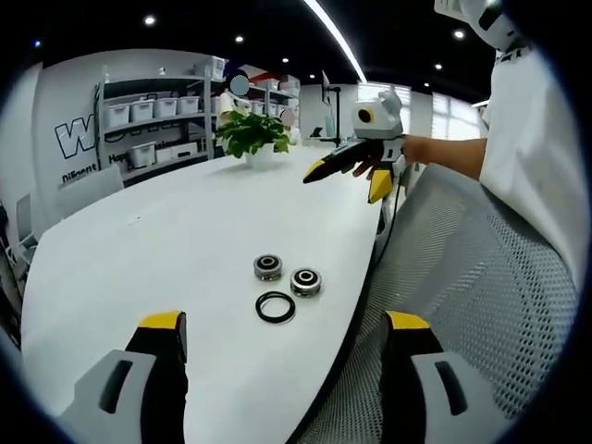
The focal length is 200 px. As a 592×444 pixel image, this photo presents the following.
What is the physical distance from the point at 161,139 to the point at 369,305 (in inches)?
122.00

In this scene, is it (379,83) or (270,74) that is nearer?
(270,74)

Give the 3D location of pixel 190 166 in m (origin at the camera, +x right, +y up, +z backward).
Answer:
(-0.664, 0.385, -1.127)

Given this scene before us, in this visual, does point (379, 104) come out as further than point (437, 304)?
Yes

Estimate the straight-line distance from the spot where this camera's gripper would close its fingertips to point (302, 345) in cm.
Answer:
9.6

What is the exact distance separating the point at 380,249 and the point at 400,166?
6.81 inches

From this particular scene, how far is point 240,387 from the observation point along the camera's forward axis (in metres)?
0.132

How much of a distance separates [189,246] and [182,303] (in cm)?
14.5

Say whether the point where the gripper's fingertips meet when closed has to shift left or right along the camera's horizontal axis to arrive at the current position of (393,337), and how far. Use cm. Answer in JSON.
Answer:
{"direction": "right", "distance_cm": 4.5}

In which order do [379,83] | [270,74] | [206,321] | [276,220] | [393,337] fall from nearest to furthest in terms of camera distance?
1. [393,337]
2. [206,321]
3. [276,220]
4. [270,74]
5. [379,83]

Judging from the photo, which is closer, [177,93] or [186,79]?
[186,79]

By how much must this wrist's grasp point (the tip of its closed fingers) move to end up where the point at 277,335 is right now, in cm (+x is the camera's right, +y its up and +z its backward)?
(-1.9, -6.3, -7.6)

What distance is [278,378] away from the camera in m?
0.144

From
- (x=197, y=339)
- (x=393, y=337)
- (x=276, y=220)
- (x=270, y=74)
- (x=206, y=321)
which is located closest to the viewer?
(x=393, y=337)

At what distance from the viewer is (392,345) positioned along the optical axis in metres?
0.067

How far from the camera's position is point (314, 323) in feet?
0.678

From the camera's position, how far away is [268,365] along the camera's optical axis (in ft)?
0.516

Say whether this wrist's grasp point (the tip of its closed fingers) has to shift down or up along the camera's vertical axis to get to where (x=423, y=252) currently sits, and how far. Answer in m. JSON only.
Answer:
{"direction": "up", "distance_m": 0.023}

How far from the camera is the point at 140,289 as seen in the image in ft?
0.739

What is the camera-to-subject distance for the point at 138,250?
315 mm

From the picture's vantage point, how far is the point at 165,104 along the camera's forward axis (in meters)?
1.574

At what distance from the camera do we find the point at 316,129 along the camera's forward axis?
6.846 ft

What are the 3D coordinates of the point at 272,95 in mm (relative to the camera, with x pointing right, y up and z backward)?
(-404, 2832, -3584)

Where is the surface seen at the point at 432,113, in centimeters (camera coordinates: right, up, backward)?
(398.5, 315.8, -373.0)

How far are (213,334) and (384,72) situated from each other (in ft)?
19.501

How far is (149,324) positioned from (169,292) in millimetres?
195

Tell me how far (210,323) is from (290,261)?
159 millimetres
